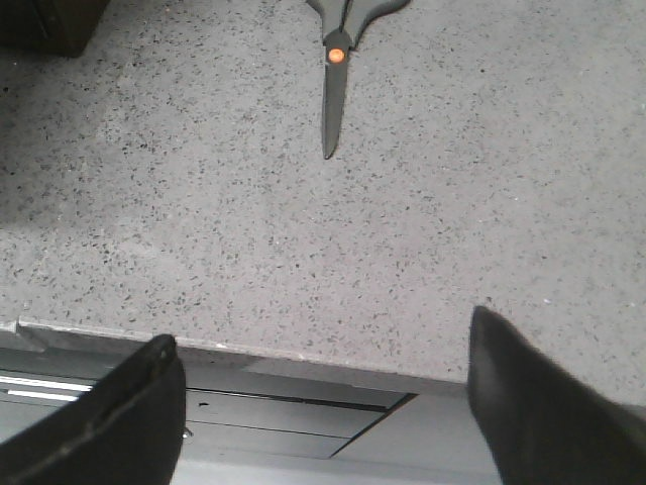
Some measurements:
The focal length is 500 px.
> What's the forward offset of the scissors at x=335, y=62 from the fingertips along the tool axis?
0.252 m
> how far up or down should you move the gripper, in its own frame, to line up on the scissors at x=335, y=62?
up by 0.059 m
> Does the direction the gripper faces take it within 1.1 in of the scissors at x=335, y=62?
nope
